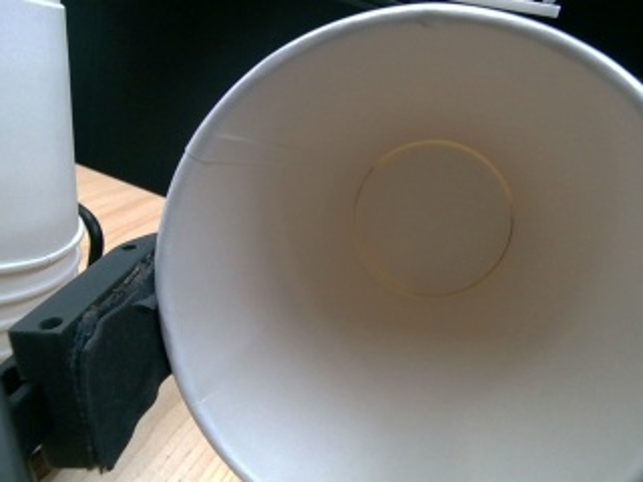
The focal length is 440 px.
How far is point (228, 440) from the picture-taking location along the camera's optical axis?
71mm

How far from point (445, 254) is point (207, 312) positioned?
6.3 centimetres

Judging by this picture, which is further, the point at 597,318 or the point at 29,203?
the point at 29,203

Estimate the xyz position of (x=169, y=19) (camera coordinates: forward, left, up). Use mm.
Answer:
(1045, 358, 526)

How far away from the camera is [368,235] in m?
0.11

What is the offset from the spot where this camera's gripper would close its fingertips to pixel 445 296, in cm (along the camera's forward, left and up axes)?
(0.2, -1.8, -0.7)

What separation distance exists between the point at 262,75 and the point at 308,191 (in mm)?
31

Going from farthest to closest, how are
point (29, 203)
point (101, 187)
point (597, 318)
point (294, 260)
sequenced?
point (101, 187), point (29, 203), point (294, 260), point (597, 318)

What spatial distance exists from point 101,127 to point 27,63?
4.003ft

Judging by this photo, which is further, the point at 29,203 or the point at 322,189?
the point at 29,203

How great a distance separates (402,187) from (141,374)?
6.9 cm

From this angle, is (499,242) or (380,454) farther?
(499,242)

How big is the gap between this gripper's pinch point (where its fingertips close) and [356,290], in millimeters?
9

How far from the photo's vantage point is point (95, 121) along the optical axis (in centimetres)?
124.5

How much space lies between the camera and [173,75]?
3.615ft

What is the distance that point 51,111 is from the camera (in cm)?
17.9

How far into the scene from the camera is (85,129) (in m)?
1.27

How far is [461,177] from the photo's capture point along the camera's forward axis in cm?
9.8

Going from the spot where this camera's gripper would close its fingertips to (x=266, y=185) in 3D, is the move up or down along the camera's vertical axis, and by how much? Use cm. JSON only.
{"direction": "up", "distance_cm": 1.8}

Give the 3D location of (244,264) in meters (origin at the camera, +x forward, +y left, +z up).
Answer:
(0.082, 0.014, -0.004)

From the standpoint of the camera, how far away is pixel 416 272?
11.6 centimetres

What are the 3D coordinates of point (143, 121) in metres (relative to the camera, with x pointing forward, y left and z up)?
(1.188, 0.475, 0.320)

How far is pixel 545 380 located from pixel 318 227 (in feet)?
0.17

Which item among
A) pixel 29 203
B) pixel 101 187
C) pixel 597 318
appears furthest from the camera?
pixel 101 187

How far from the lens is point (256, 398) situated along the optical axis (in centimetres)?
7.8

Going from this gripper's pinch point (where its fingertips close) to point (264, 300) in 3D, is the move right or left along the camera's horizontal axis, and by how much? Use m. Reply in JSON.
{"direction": "left", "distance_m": 0.026}
